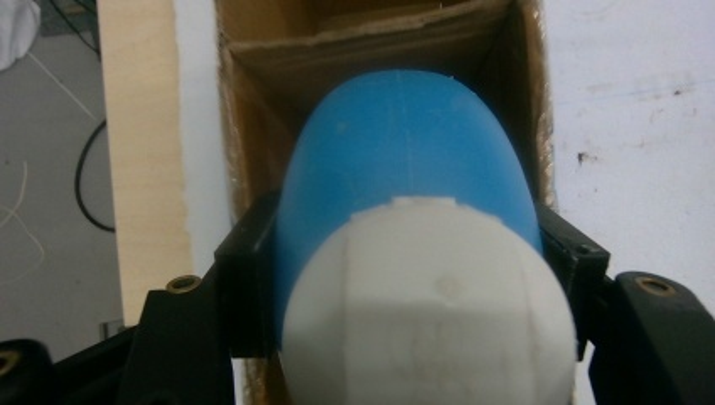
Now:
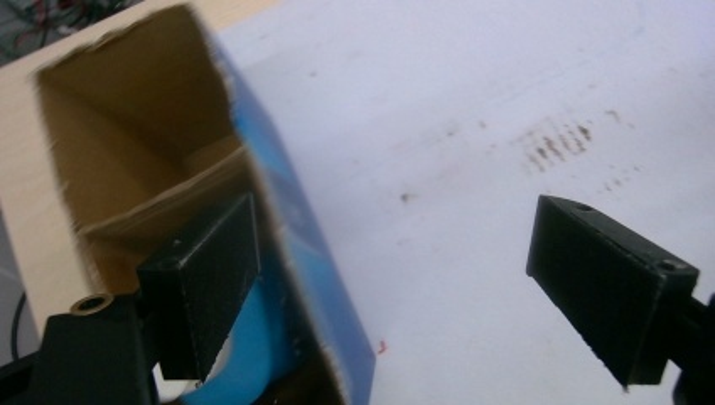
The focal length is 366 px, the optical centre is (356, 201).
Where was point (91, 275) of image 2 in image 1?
[229, 119]
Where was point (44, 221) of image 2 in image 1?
[140, 52]
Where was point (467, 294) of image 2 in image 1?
hidden
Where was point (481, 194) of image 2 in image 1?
[688, 186]
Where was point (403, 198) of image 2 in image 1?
[580, 157]
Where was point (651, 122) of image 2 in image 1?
out of view
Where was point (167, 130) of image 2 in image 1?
out of view
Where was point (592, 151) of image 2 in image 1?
out of view
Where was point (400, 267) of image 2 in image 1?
hidden
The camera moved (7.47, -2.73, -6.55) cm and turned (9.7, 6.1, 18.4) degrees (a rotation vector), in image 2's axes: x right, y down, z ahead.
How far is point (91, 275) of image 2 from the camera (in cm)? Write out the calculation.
Same point in image 1: (229, 119)
Lens distortion: small
With the camera's turn undone = (229, 119) rotated by (-9.7, -6.1, -18.4) degrees = (176, 231)
Shift in x = 176 - 91 = 85 px
Pixels from centre = 176 - 356 = -180 px
Depth = (focal length * move right - pixels from centre * move ahead) / shift = (366 * 7.47 - (-180) * (-6.55)) / 85 = (2734.02 - 1179) / 85 = 1555.02 / 85 = 18.3 cm
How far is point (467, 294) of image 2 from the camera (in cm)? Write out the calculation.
Same point in image 1: hidden, so can't triangulate
Depth: about 32.3 cm
